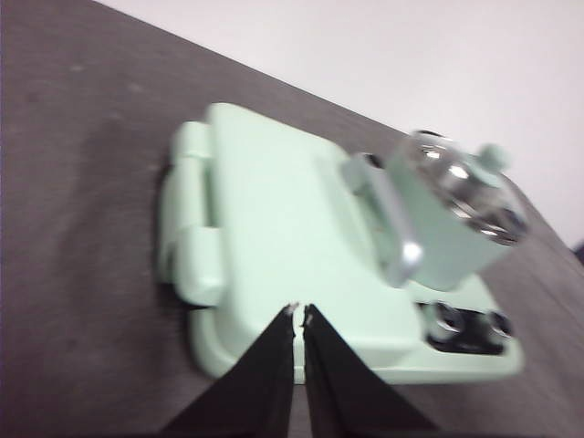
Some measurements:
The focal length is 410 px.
fingertip distance (the small steamer @ [447, 228]): 0.293 metres.
TCP to the flat griddle cover @ [274, 228] along tool axis: 0.180 metres.
the flat griddle cover @ [274, 228] left/right of gripper: Left.
